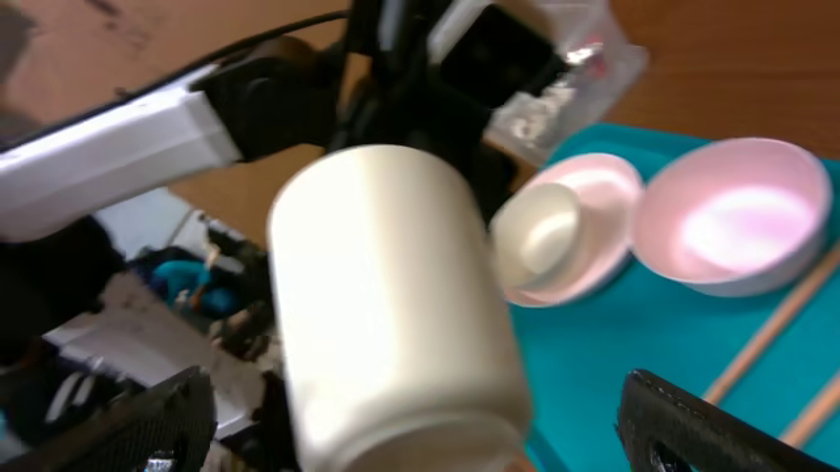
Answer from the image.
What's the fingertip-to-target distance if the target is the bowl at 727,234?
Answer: Approx. 33.9 cm
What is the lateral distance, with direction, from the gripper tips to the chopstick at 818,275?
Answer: Right 25.9 cm
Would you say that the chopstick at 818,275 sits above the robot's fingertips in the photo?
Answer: Yes
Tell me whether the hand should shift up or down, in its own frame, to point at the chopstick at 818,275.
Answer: Down
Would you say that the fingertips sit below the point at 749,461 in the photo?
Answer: No
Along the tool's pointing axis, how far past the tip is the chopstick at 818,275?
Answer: Approx. 16.7 cm
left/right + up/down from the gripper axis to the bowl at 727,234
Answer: Right 24.1 cm; down 6.5 cm
